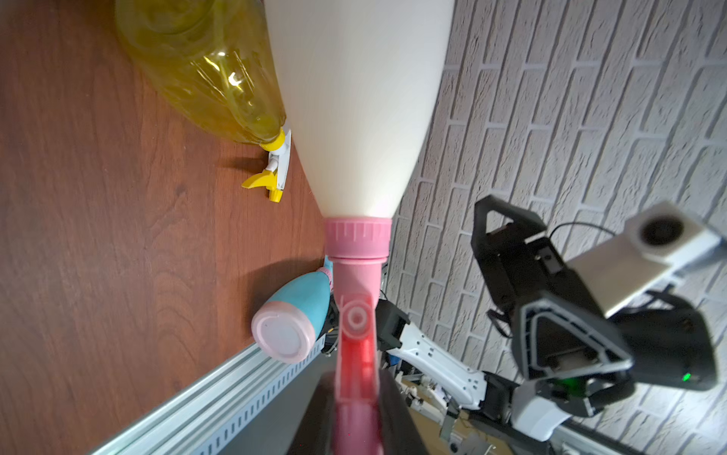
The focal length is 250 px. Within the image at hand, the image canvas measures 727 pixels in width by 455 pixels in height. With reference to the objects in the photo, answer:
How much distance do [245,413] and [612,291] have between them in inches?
18.14

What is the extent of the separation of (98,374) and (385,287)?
711 millimetres

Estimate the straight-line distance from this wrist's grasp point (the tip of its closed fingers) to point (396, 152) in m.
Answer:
0.080

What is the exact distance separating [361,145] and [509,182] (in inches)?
25.94

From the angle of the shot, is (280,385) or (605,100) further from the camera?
(605,100)

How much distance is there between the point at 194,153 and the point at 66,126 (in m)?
0.081

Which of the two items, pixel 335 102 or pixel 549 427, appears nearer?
pixel 335 102

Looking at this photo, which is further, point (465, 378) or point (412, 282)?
point (412, 282)

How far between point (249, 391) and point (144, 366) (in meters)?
0.176

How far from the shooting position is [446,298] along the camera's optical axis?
0.756 m

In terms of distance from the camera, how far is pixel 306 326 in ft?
1.026

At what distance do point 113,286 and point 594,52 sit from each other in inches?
33.00

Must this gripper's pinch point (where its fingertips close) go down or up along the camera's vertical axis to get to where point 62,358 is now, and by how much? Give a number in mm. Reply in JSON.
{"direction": "down", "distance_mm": 35}

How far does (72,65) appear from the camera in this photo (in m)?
0.160

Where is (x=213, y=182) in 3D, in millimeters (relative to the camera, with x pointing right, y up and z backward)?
(-147, 49, -260)

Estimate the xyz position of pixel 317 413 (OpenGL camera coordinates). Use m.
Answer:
(-0.011, -0.043, -0.066)

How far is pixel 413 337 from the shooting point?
49.8 centimetres

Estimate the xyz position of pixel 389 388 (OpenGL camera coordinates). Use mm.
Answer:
(10, -45, -80)

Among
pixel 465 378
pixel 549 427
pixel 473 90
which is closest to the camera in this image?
pixel 549 427

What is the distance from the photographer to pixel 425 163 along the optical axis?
2.329ft

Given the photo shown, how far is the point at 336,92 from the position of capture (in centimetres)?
8.3

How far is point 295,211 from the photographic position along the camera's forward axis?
0.381 m

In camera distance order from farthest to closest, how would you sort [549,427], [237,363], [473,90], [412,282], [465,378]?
[412,282]
[473,90]
[465,378]
[549,427]
[237,363]

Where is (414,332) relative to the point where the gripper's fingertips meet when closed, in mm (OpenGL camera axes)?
(111, -129, -406)

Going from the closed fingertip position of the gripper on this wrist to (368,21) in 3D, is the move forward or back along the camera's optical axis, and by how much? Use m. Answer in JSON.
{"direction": "back", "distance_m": 0.018}

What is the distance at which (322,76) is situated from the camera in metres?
0.083

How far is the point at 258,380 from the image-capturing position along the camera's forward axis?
1.286ft
